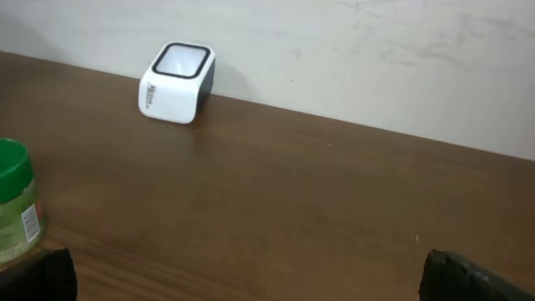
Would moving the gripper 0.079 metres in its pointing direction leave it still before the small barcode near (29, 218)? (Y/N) Y
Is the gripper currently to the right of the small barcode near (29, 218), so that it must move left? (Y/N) Y
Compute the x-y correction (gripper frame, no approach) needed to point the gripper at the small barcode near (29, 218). 0.175 metres to the left / 0.112 metres down
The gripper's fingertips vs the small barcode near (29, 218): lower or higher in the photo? lower
